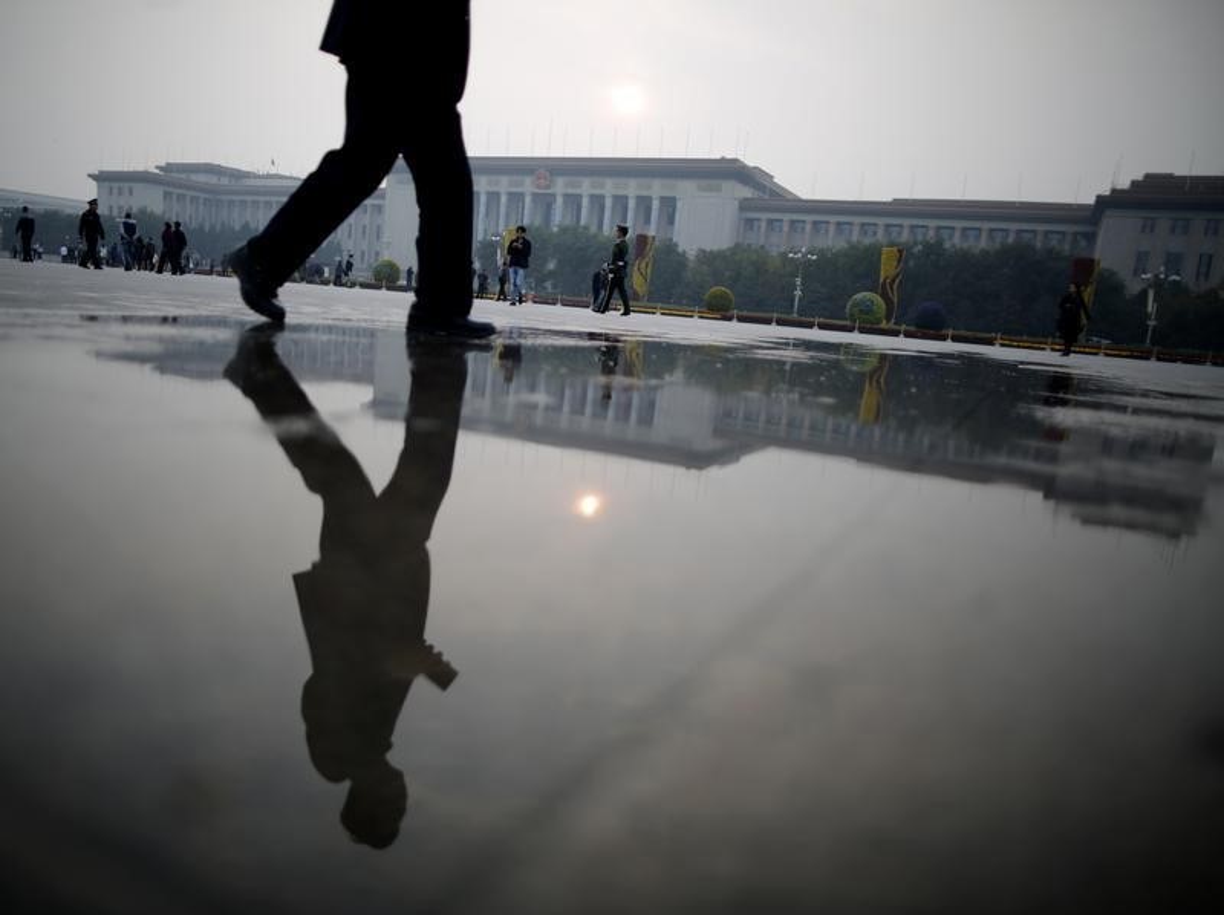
I'm wondering how far the man's shoe at (x=449, y=326) is from the man's other shoe at (x=256, y=286). Tell me briefly.
Somewhere around 64 cm.

Teleop here, how wide is the man's other shoe at (x=256, y=286) so I can set the jaws? Tell me briefly.
Approximately 9 cm.

Please, the length of the man's other shoe at (x=256, y=286)? Tell me briefly.
About 25 cm, I think.

In the real world, how long is the man's shoe at (x=449, y=326)? Tell me briefly.
It's 28 cm long.

Estimate how far from the lens the man's shoe at (x=449, y=326) is. Tell me briefly.
Approximately 431 cm.

